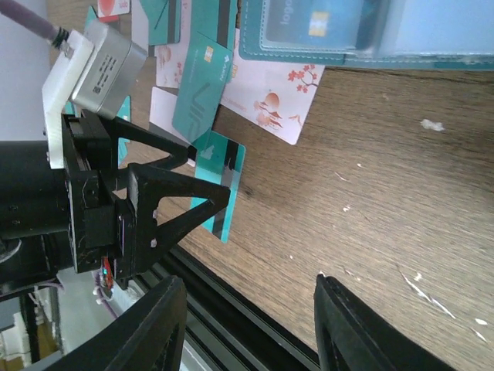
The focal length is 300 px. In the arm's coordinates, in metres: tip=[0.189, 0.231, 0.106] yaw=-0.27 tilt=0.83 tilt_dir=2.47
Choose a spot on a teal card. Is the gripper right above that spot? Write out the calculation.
Teal card: at (208, 61)
Going straight down, the gripper lands at: (375, 231)
Gap right in the image ≈ -0.133 m
Gap up in the image ≈ 0.110 m
Image right, in the arm's axes = (cos(yaw), sin(yaw)) = (cos(-0.27), sin(-0.27)) = (0.964, -0.267)
Image up, in the arm's axes = (-sin(yaw), cos(yaw)) = (0.267, 0.964)
Move = gap right * image right + gap up * image up = -0.133 * (0.964, -0.267) + 0.110 * (0.267, 0.964) = (-0.099, 0.142) m
New position = tip + move = (0.189, 0.231) + (-0.099, 0.142) = (0.090, 0.373) m
Distance to move = sqrt((-0.099)^2 + 0.142^2) = 0.173 m
Lined up (within 0.02 m)? 0.173 >= 0.02, so no
